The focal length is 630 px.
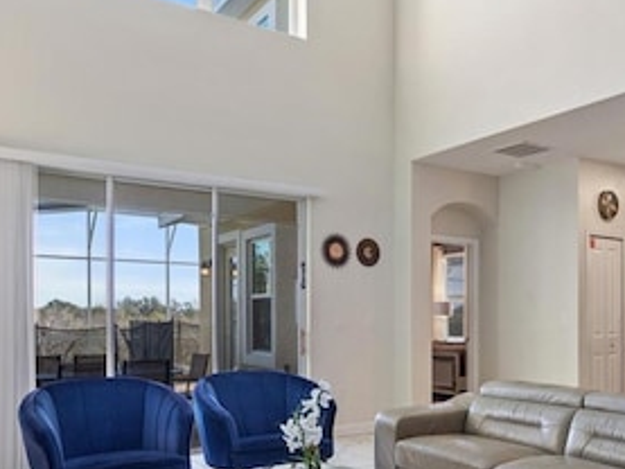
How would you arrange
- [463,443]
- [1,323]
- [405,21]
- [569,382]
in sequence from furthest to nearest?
[405,21]
[569,382]
[1,323]
[463,443]

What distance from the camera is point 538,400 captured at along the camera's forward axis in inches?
140

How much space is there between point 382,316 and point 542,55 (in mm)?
2941

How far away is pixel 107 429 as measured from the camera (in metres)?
3.73

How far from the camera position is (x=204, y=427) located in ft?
12.2

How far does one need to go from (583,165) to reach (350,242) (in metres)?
2.46

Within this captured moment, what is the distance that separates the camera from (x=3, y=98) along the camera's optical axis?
202 inches

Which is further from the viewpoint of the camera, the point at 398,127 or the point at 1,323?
the point at 398,127

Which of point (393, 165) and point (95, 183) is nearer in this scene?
point (95, 183)

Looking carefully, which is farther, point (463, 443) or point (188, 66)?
point (188, 66)

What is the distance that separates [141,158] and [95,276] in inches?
40.8

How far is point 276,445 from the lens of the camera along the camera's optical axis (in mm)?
3654

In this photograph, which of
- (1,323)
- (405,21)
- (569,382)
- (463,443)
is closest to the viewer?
(463,443)

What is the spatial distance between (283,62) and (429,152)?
5.40ft

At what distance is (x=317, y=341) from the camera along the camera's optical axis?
612cm

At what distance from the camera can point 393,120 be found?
689cm

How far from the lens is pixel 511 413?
3611mm

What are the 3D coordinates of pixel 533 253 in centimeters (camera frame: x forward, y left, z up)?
(651, -240, -21)

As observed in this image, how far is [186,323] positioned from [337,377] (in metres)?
1.60

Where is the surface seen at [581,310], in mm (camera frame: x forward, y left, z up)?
(5855, -2666, -746)

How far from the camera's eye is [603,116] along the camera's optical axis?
16.0 ft

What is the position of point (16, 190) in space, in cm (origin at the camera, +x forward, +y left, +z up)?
(501, 212, 28)

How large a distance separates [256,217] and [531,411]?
3.47 meters
